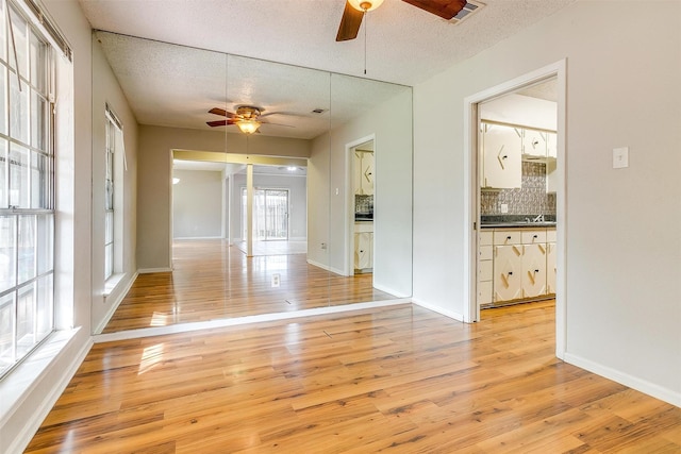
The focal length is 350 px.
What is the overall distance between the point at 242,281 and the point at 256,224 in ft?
2.28

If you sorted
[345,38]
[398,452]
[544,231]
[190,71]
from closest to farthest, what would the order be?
[398,452], [345,38], [190,71], [544,231]

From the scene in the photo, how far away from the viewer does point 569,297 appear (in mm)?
2387

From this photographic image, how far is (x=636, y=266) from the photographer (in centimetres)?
202

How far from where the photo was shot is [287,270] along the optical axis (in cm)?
442

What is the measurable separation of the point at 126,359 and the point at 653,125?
11.7 feet

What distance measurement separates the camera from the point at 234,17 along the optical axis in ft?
8.28

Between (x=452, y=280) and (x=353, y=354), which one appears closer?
(x=353, y=354)

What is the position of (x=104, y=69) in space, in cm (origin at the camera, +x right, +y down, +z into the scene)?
(-206, -138, 307)

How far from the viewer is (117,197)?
390 cm

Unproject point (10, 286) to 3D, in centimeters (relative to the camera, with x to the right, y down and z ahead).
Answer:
(-156, 28, 166)

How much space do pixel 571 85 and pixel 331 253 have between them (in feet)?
9.67

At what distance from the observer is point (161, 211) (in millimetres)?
4355

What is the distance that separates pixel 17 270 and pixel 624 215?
3.30 metres

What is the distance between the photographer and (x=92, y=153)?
8.70 feet

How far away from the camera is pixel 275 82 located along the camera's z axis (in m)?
3.54

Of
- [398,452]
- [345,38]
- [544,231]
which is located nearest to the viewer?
[398,452]

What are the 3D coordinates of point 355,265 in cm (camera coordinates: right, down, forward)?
(20, 49, 450)

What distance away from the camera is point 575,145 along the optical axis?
2.33 meters

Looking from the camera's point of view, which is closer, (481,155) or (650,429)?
(650,429)

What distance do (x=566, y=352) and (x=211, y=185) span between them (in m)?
3.78

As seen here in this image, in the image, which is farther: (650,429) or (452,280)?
(452,280)

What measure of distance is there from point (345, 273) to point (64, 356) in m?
2.94
